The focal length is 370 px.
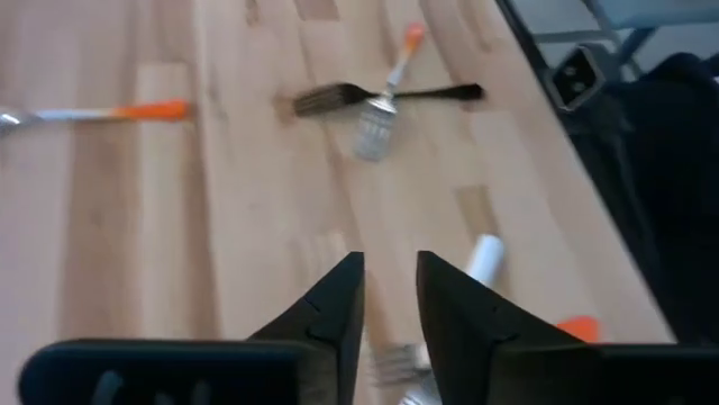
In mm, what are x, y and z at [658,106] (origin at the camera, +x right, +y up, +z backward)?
(307, 103, -372)

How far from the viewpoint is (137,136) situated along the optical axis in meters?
0.26

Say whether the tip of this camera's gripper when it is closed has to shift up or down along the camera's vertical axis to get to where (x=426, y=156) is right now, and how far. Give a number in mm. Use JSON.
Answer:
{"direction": "up", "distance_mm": 59}

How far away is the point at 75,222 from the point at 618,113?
463 mm

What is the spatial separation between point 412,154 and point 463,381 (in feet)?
0.78

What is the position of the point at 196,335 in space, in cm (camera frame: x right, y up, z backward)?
(-9.9, -7.7, -21.5)

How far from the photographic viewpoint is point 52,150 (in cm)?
24.7

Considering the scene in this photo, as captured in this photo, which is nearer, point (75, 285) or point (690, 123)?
point (75, 285)

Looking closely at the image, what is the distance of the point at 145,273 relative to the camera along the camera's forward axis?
225mm

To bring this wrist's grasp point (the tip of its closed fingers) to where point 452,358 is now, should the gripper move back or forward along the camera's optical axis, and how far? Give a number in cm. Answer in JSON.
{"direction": "back", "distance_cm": 3.4}

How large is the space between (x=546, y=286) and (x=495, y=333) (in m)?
0.24

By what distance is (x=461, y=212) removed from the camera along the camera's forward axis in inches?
11.01

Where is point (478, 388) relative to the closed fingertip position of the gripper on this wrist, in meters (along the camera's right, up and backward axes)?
(0.011, -0.014, 0.045)

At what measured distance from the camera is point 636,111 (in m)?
0.36

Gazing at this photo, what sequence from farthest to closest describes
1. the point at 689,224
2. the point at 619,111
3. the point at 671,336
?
the point at 619,111 → the point at 689,224 → the point at 671,336

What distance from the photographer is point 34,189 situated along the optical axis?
9.22 inches

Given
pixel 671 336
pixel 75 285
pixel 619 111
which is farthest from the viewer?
pixel 619 111

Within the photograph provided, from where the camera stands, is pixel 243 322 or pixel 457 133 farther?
pixel 457 133

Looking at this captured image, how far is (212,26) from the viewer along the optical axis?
316mm

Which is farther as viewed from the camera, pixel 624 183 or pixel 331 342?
pixel 624 183

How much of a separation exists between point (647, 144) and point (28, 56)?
1.753ft

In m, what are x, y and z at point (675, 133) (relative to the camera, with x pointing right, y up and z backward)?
(0.312, 0.072, -0.358)

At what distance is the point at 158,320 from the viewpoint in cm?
21.5

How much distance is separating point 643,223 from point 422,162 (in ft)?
0.64

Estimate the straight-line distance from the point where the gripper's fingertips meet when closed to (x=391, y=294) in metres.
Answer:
0.14

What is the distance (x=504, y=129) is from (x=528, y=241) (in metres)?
0.10

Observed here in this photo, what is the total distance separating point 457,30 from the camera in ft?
1.20
